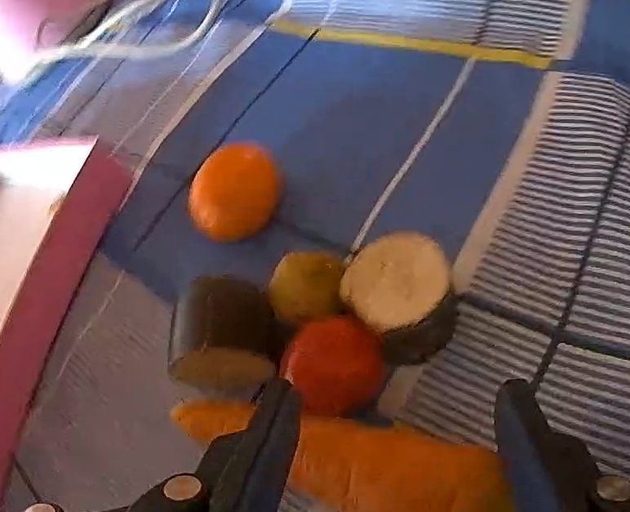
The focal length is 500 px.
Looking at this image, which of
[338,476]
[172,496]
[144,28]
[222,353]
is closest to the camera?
[172,496]

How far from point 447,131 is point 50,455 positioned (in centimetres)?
21.3

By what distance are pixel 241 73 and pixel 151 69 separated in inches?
3.57

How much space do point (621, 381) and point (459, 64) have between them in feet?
0.494

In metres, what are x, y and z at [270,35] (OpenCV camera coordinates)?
(-0.029, -0.126, 0.269)

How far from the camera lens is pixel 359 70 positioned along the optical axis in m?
0.227

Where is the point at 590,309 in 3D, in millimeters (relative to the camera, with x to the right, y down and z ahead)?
(81, 16, 132)

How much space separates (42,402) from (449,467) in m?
0.181

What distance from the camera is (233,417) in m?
0.139

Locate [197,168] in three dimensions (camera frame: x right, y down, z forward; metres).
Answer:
(-0.057, -0.041, 0.234)

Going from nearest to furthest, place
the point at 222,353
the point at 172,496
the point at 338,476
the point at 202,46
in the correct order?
the point at 172,496 < the point at 338,476 < the point at 222,353 < the point at 202,46

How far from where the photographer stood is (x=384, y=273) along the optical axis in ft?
0.469

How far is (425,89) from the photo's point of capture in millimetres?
204

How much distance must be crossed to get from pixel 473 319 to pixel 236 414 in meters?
0.077

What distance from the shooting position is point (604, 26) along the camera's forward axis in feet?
0.556

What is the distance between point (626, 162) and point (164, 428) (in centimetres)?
18.8

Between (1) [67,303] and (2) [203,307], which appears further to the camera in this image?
(1) [67,303]

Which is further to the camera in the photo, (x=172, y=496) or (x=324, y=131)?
(x=324, y=131)

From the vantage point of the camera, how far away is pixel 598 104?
162mm

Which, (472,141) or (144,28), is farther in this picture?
(144,28)

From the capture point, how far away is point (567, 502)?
0.221ft

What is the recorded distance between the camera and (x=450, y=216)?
169mm

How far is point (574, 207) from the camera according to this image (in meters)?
0.149
